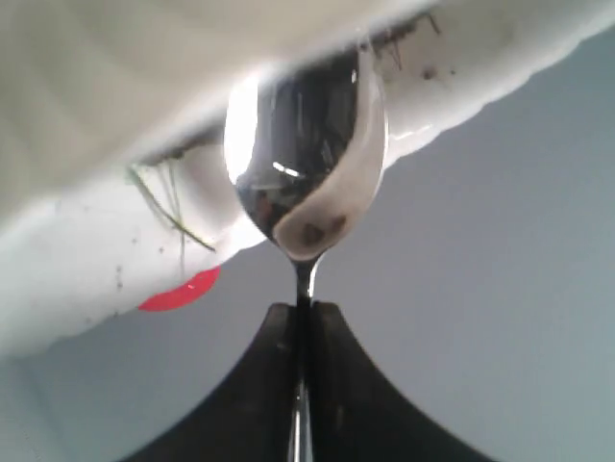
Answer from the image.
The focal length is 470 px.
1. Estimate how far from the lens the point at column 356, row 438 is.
2.5 inches.
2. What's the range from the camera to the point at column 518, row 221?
23.4 inches.
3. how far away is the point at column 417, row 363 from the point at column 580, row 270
9.0 inches.
